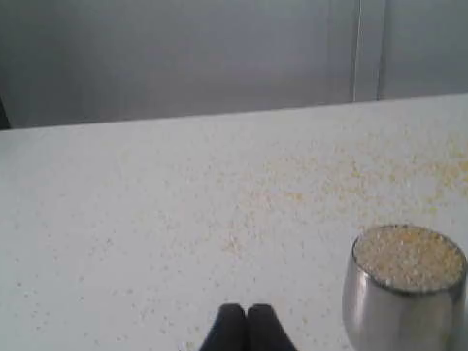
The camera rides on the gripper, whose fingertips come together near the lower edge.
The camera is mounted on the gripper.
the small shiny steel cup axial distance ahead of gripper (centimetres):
14.0
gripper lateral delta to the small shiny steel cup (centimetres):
9.5 to the right
